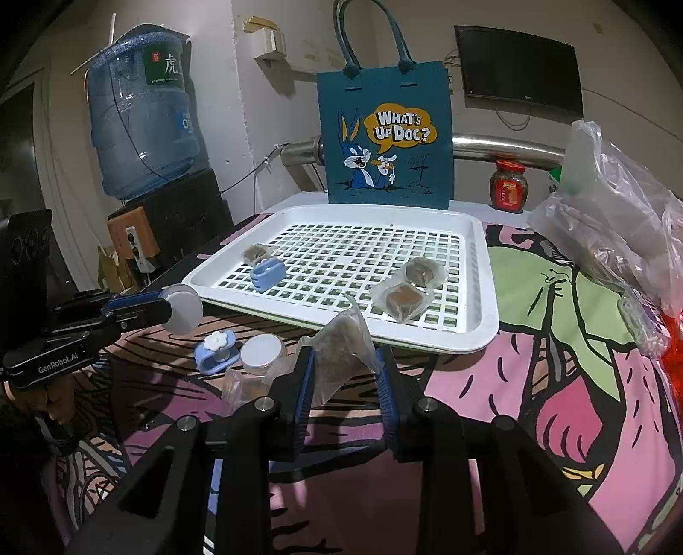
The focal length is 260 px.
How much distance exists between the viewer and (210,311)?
10.65 inches

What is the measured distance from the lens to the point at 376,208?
37.4 cm

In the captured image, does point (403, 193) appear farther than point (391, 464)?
Yes

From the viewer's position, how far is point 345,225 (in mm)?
394

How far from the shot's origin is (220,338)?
7.73 inches

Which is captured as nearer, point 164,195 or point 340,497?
point 340,497

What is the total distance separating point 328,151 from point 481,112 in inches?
49.67

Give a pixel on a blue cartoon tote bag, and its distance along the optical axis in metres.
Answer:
[386,136], 0.442 metres

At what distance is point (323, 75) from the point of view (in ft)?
1.29

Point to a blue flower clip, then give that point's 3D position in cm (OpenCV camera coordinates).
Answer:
(215, 351), at (-10.3, 5.3, 18.9)

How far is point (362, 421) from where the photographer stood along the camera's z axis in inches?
6.00

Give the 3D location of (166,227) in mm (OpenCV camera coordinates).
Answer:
(-361, -121, 436)

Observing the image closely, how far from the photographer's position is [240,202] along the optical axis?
0.61 meters

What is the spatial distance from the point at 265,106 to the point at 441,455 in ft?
2.34

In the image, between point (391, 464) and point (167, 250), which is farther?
point (167, 250)

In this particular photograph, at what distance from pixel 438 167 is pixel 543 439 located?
45.0cm

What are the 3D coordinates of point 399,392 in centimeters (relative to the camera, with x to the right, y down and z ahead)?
(2.0, 3.7, 8.6)

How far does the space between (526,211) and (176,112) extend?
78.0cm

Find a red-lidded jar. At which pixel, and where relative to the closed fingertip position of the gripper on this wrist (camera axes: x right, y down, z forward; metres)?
[509,185], offset (0.320, -0.233, 0.278)

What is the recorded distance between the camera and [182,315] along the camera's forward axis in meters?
0.17
